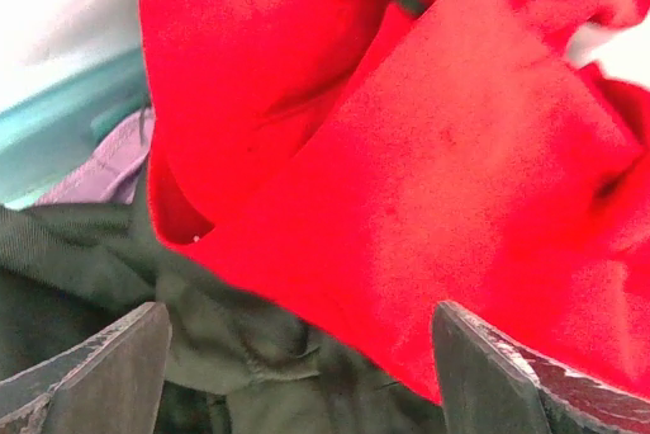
left shift needed to align gripper with the red garment at pixel 470,155? (Y/N) Answer: N
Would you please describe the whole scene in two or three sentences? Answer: A bright red piece of fabric lies in loose folds over a dark olive or grey cloth, with bits of purple, teal and white material showing at the upper left. The two worn gripper fingers reach in from the bottom of the view.
Estimate the distance between the camera and the red garment at pixel 470,155. Report lengths in m. Leave out the unit. Answer: 0.220
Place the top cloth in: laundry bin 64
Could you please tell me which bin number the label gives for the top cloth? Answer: The label says the top cloth should go in laundry bin 64.
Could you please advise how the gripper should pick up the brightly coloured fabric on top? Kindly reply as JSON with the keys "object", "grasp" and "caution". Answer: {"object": "red fabric", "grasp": "pinch a raised fold or a free edge between the two fingers, then lift slowly", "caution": "avoid catching the dark cloth underneath"}
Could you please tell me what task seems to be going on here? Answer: The gripper seems to be getting ready to pick up a piece of cloth from a pile of fabric items.
What's the spacing between the jaw tips and the dark olive garment at pixel 52,255 in m? Leave out the unit. Answer: 0.149
